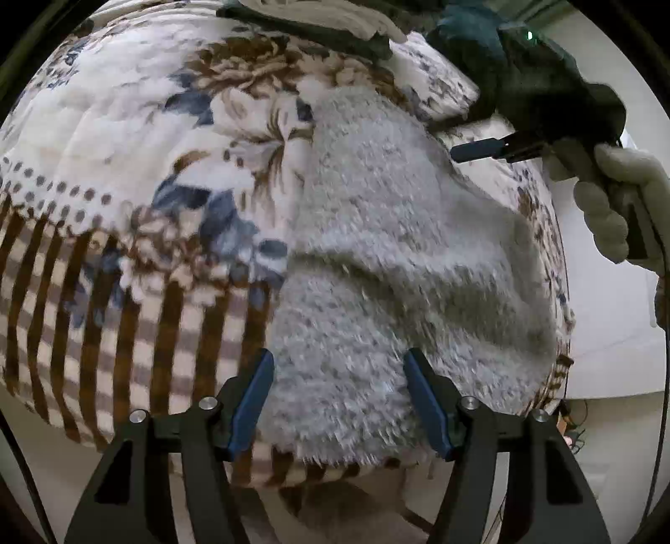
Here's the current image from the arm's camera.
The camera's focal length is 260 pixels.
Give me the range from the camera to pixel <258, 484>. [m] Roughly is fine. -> 0.13 metres
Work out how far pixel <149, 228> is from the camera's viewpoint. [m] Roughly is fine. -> 0.13 metres
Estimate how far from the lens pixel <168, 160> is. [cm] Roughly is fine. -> 14 centimetres
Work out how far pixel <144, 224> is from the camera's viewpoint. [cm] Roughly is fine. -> 13 centimetres
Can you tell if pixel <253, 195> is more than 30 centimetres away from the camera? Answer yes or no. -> no
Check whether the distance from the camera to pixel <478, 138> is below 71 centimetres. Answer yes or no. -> yes
